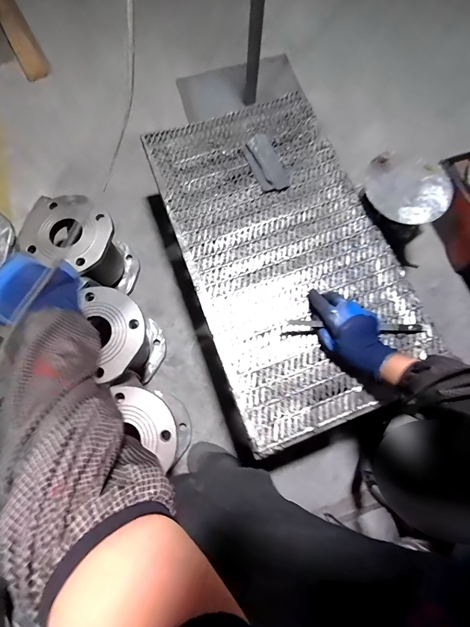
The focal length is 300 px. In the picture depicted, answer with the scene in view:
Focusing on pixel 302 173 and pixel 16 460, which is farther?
pixel 302 173

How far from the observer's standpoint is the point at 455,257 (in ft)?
2.50

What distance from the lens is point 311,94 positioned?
1391 mm

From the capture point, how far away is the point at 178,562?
0.15 m

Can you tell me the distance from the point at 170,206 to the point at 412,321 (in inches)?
20.52

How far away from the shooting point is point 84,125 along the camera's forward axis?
36.92 inches

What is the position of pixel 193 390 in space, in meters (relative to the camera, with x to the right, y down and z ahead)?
(-0.098, 0.182, 0.719)

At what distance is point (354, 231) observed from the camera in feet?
2.02

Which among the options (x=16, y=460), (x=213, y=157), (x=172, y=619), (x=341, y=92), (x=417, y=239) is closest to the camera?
(x=172, y=619)

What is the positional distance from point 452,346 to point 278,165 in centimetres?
62.5

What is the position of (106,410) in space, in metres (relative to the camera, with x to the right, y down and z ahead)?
(-0.103, 0.077, 0.242)

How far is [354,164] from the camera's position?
1.60 m

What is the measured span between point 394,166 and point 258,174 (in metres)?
0.27

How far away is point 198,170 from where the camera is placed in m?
0.65

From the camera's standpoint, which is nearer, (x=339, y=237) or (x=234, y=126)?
(x=339, y=237)

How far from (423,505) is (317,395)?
0.35 meters

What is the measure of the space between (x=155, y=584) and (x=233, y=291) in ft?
1.55

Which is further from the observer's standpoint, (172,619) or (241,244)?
(241,244)

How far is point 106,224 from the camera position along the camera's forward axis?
0.62 meters

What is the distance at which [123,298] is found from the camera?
1.889 ft

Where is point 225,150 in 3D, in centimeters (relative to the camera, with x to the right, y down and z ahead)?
(-2.2, -36.2, 67.3)

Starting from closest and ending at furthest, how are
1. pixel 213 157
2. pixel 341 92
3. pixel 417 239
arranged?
pixel 213 157
pixel 417 239
pixel 341 92

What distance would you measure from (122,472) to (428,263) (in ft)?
2.88
